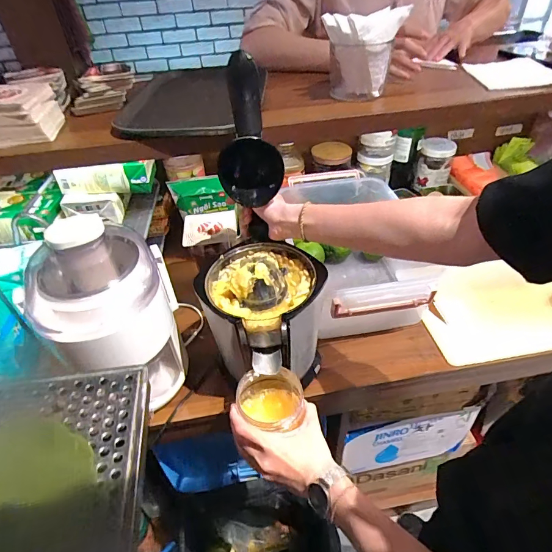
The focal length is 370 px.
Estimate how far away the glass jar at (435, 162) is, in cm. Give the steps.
Edges: (435, 137), (435, 191)
Real size ≈ 14.4 cm
Size in the image = 191 − 137 = 54 px
Distance = focal length × real size ÷ size in the image = 370 × 14.4 ÷ 54 = 98.7 cm
